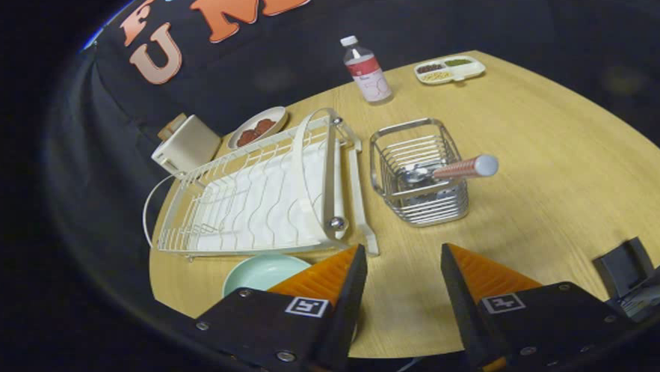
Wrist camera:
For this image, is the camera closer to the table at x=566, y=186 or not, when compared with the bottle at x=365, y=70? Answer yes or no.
Yes
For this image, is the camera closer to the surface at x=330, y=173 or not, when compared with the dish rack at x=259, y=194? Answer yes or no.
Yes
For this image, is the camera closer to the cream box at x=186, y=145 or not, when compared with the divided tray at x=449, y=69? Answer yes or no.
No
